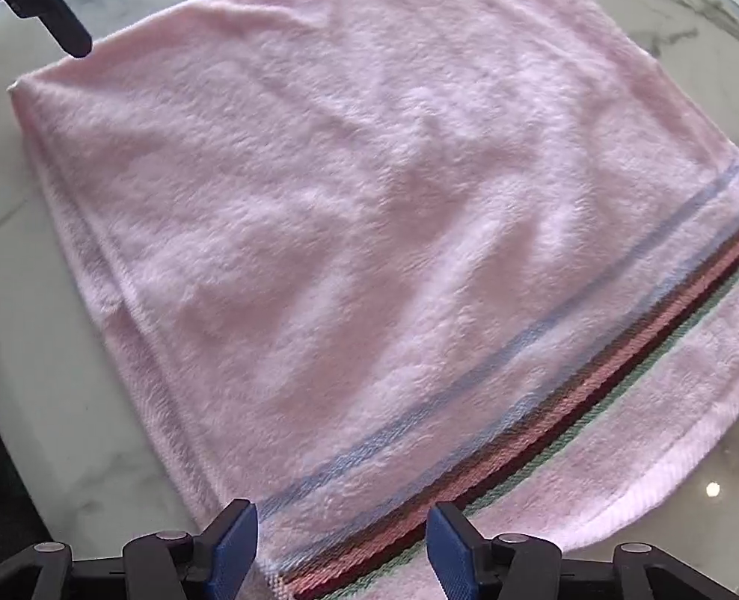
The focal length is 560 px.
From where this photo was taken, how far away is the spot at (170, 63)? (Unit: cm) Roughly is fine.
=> 26
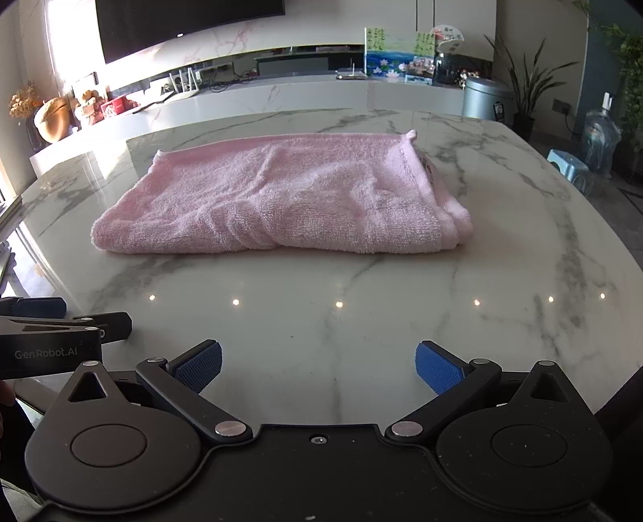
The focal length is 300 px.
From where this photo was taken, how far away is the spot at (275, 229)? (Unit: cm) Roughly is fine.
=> 21
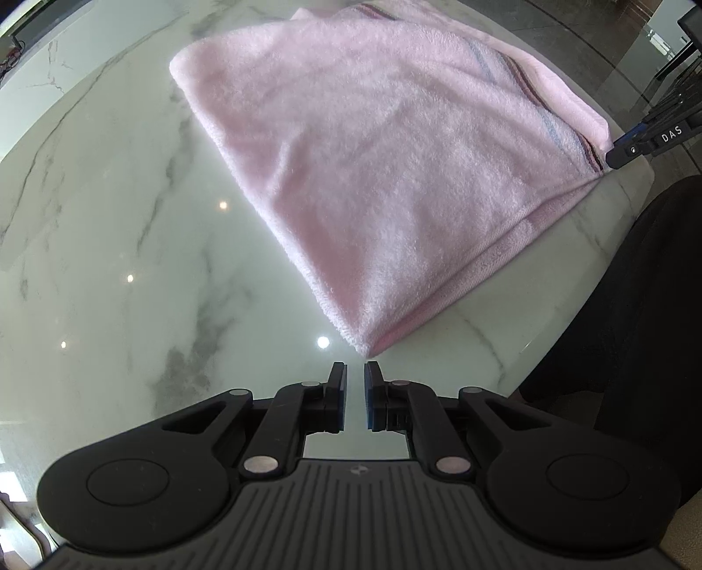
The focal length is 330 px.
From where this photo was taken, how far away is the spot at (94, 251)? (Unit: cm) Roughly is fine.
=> 17
